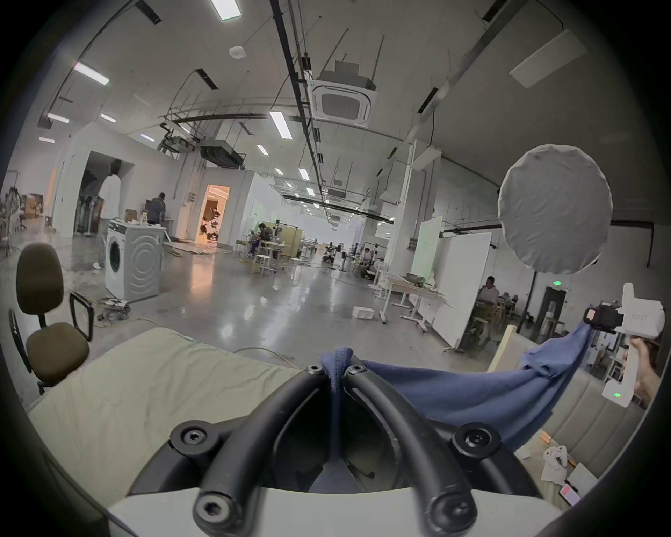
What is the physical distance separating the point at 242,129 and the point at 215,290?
621.1 centimetres

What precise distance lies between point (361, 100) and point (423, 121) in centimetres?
214.8

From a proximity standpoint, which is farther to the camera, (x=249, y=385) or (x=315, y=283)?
(x=315, y=283)

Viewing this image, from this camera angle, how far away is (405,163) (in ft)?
20.348

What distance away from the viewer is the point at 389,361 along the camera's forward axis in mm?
1987

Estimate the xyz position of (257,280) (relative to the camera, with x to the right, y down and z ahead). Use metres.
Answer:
(-1.686, 0.235, 4.081)

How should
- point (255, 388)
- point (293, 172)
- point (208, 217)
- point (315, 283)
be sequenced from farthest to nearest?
1. point (293, 172)
2. point (208, 217)
3. point (315, 283)
4. point (255, 388)

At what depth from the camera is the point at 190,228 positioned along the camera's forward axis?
19.665 feet

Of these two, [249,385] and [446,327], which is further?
[446,327]

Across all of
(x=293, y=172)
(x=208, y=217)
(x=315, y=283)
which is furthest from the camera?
(x=293, y=172)

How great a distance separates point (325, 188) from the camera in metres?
7.607

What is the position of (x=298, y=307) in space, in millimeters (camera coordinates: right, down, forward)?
(-595, 619, 3128)

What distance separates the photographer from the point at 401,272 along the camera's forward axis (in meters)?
5.778

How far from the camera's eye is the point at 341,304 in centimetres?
383.2

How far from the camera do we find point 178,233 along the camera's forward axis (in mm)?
5484

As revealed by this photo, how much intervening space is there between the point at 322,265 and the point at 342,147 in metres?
4.715

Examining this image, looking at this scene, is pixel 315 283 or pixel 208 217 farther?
pixel 208 217

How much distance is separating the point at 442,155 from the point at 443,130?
1.393 metres

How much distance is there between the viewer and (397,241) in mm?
5779

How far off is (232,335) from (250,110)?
21.589 feet

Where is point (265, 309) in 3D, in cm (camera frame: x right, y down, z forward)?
(-99.6, 57.1, 268.0)

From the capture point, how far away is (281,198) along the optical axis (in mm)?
7406

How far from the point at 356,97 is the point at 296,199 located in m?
5.227
